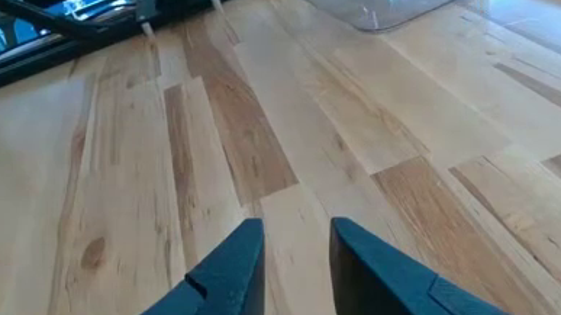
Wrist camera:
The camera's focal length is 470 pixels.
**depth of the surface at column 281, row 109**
Approx. 41.0 cm

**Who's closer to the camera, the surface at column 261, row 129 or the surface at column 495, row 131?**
The surface at column 495, row 131

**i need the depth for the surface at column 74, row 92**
Approx. 57.7 cm

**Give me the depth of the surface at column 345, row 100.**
Approx. 39.4 cm

